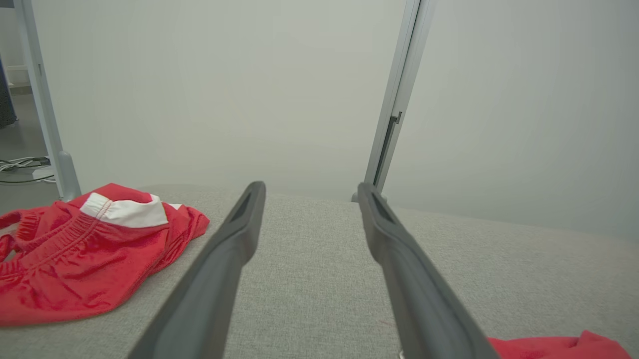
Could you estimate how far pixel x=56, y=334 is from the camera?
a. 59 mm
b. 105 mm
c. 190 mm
c. 190 mm
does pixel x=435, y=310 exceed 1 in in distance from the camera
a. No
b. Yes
b. Yes
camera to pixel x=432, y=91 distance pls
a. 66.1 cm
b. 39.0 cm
a. 66.1 cm
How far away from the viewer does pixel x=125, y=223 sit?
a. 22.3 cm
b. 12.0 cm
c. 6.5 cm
a. 22.3 cm
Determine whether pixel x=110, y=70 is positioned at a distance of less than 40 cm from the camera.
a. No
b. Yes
a. No
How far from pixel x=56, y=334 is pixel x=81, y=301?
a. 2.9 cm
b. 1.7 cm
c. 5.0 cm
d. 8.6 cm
a. 2.9 cm
